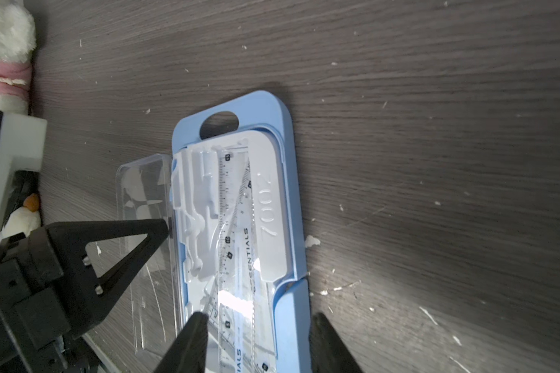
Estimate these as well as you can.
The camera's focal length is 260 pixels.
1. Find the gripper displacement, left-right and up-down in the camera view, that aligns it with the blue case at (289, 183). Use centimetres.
1.3 cm to the right and 1.8 cm up
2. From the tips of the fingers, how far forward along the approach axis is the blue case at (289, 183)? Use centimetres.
~7.0 cm
